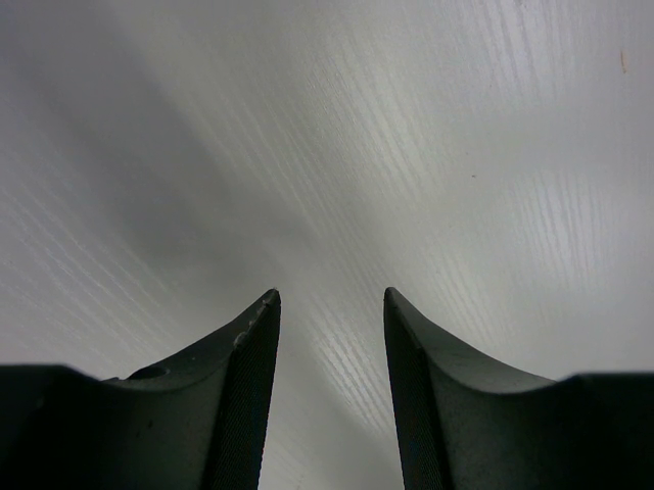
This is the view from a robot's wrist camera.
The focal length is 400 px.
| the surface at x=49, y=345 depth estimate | 160 mm |
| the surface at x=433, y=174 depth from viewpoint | 179 mm |
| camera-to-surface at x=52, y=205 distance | 136 mm |
